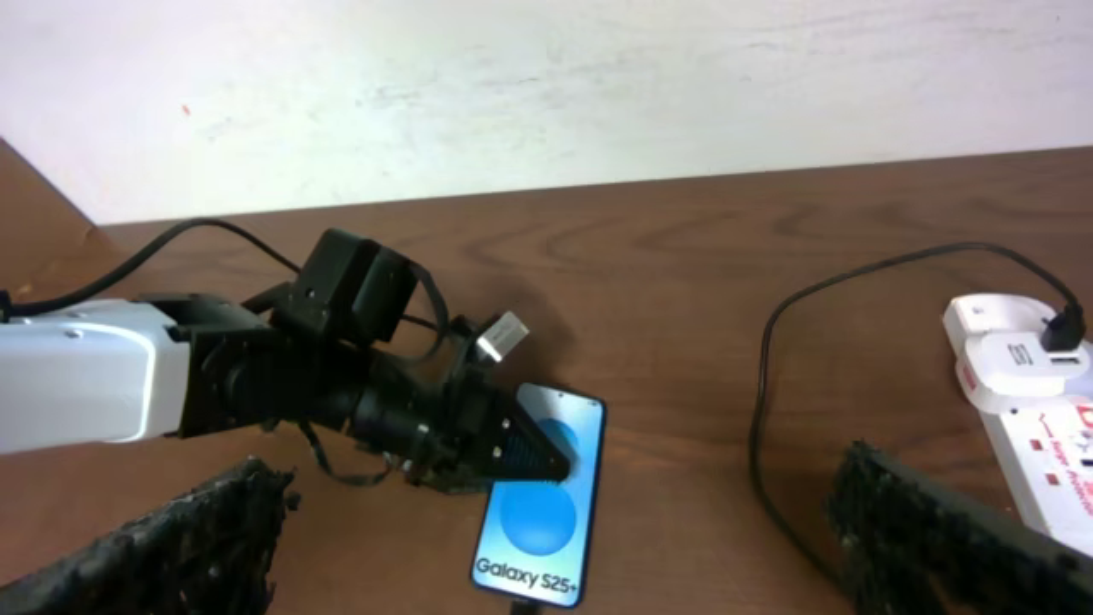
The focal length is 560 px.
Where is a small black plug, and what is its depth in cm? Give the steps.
Location: (1064, 333)
Edges: (1047, 350), (1082, 315)
Size in the image = √((1082 − 1047)² + (350 − 315)²) = 49 px
Physical size ≈ 2.8 cm
Depth = focal length × physical size / size in the image = 560 × 2.8 / 49 = 32.0 cm
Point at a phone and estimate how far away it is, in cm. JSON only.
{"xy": [537, 523], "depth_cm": 40.0}
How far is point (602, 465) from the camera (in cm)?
42.8
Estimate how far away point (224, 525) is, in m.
0.080
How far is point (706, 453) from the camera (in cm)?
41.4
